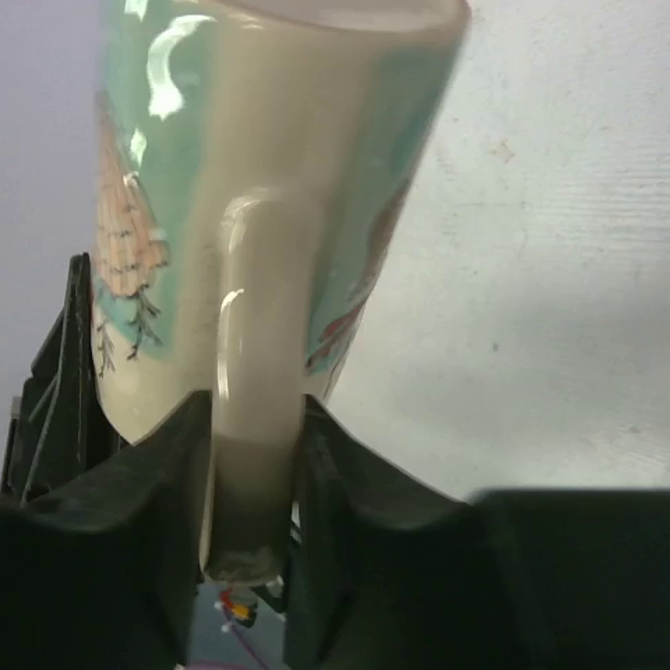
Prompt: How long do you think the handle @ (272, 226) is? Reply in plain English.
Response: Approximately 83 millimetres.

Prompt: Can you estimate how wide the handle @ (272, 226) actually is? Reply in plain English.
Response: I'd estimate 18 millimetres.

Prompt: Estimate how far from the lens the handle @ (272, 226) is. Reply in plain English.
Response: About 110 millimetres from the camera.

